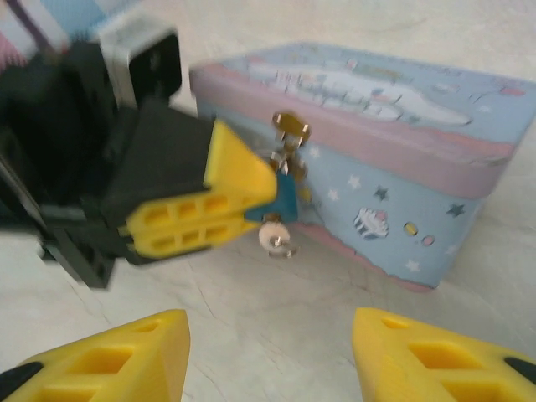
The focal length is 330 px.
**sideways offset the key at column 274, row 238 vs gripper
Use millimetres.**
3 millimetres to the right

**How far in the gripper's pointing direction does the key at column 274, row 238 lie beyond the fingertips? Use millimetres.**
56 millimetres

